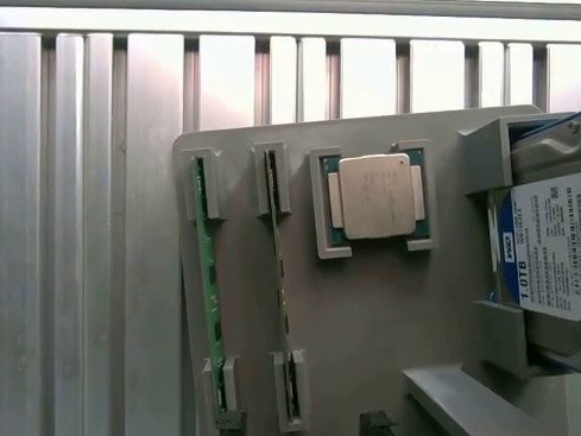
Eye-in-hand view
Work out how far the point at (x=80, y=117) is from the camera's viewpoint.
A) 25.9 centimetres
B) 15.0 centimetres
A) 25.9 centimetres
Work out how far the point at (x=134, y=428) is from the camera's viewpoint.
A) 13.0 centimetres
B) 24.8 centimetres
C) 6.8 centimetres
B) 24.8 centimetres
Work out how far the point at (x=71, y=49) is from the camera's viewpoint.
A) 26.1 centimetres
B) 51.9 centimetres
A) 26.1 centimetres
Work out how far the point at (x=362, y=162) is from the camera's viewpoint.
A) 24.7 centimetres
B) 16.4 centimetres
A) 24.7 centimetres
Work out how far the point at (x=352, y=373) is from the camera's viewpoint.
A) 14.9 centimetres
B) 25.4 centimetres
B) 25.4 centimetres
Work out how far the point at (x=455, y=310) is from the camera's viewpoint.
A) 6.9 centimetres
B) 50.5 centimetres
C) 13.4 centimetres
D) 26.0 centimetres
D) 26.0 centimetres
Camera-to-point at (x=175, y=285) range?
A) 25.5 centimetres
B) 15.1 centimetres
A) 25.5 centimetres
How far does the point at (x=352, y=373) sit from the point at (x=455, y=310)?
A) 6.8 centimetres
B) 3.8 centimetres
A) 6.8 centimetres
